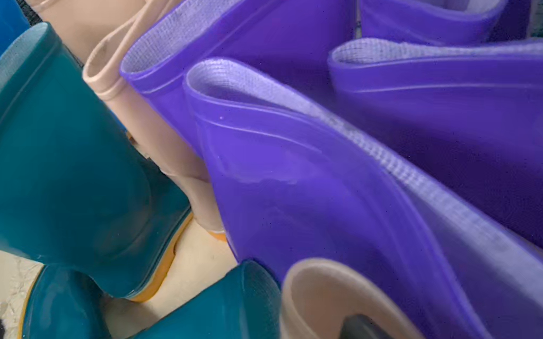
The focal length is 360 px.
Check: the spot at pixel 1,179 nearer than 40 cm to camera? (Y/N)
Y

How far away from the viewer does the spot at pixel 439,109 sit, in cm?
~17.5 cm

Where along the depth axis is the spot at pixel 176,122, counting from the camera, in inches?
~8.8 in

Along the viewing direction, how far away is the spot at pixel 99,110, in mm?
~294 mm

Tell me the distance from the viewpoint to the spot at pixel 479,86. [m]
~0.161 m

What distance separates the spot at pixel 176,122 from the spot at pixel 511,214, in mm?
~174 mm

